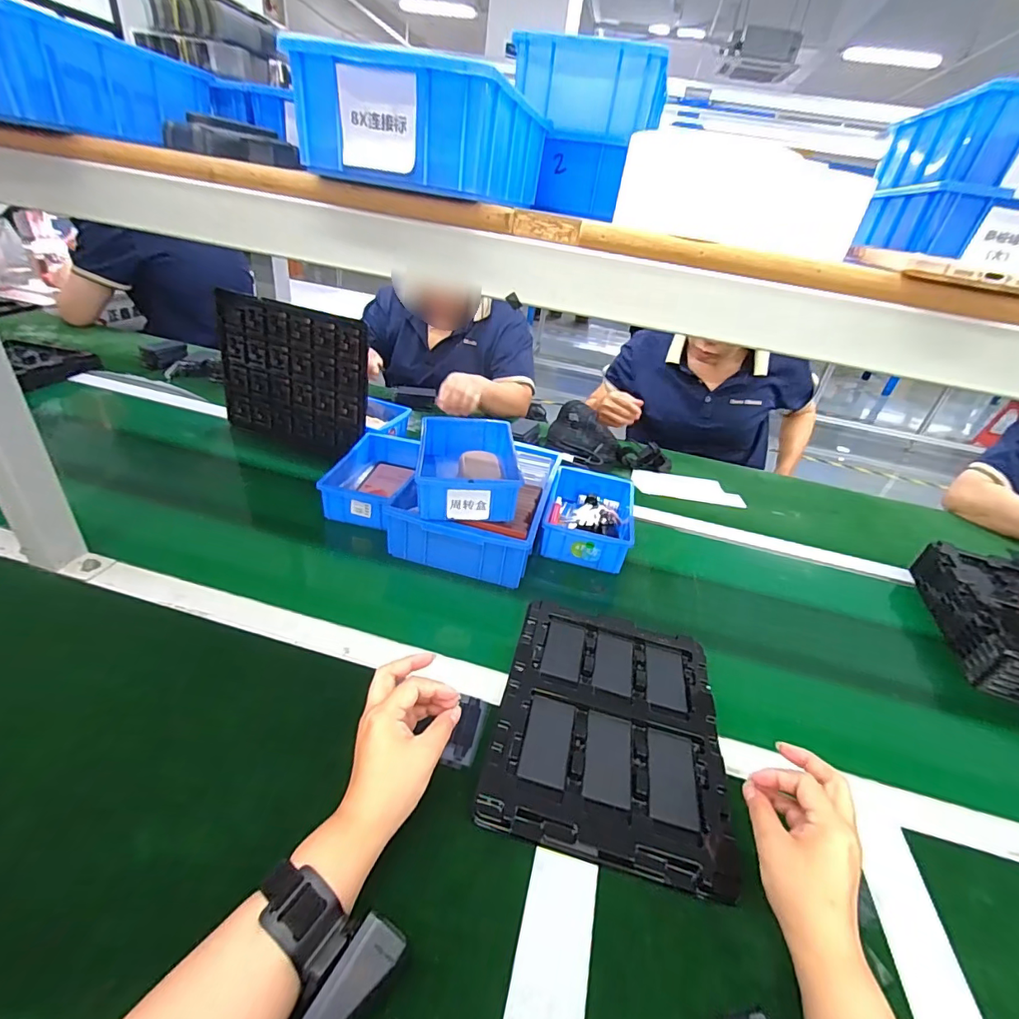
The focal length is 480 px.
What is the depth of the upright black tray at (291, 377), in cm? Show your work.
Endpoints: (217, 292), (340, 459)
Real size ≈ 37.1 cm
Apparent size = sqrt((340 - 217)^2 + (459 - 292)^2) = 207 px
Depth = focal length * real size / apparent size = 480 * 37.1 / 207 = 86.0 cm
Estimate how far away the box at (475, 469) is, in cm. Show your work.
Endpoints: (414, 479), (523, 479)
Real size ≈ 15.5 cm
Apparent size = 523 - 414 = 109 px
Depth = focal length * real size / apparent size = 480 * 15.5 / 109 = 68.3 cm
